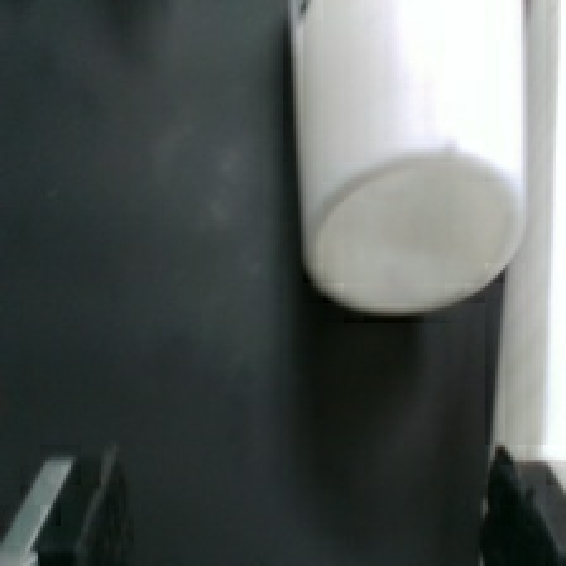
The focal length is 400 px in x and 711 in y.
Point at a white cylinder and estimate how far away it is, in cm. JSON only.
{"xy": [405, 152], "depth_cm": 9.2}
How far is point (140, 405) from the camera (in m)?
0.13
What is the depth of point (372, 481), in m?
0.12
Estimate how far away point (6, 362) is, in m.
0.13
